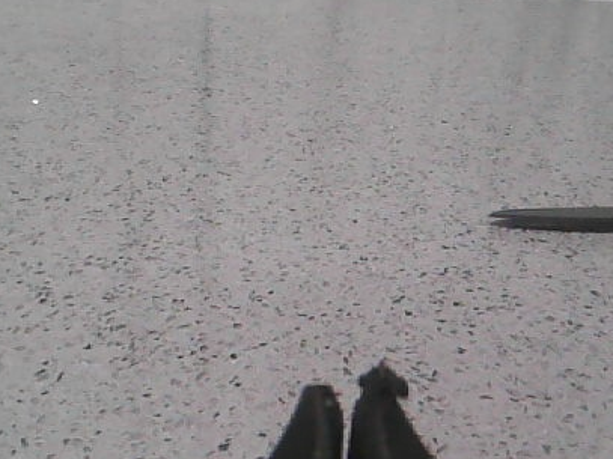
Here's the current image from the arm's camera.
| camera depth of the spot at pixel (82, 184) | 301mm |
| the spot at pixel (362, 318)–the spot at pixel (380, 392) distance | 121mm |
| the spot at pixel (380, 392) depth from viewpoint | 109mm |
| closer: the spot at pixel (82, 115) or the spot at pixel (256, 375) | the spot at pixel (256, 375) |
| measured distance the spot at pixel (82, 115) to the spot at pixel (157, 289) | 153mm |
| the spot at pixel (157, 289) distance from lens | 240mm |
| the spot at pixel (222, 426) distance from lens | 190mm |
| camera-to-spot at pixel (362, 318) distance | 230mm |
